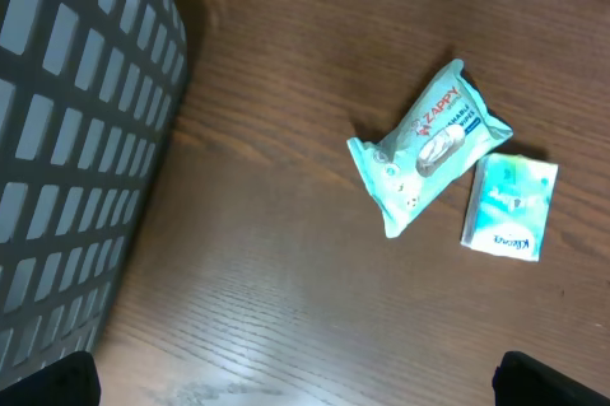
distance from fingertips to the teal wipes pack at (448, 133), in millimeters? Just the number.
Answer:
253
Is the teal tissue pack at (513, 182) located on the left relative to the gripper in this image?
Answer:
No.
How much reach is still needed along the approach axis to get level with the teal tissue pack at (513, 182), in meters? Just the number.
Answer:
0.217
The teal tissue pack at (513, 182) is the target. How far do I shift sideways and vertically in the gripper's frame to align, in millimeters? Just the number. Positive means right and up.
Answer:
(163, -30)
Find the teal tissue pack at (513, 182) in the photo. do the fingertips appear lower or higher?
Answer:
Lower.
